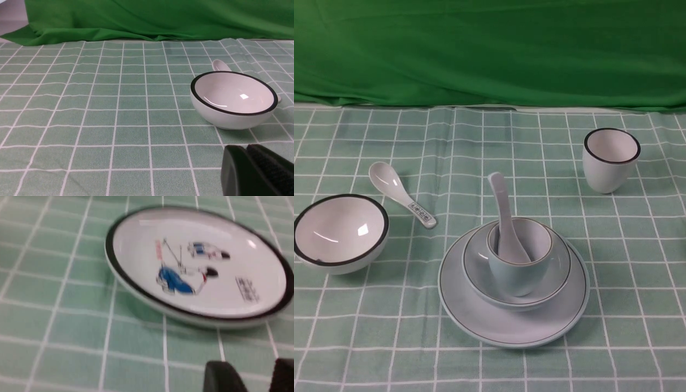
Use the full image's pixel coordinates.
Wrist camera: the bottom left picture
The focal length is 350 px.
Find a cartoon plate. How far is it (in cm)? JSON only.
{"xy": [199, 261], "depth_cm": 37.3}
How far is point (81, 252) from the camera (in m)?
0.361
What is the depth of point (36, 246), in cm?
35.7
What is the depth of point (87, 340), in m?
0.277
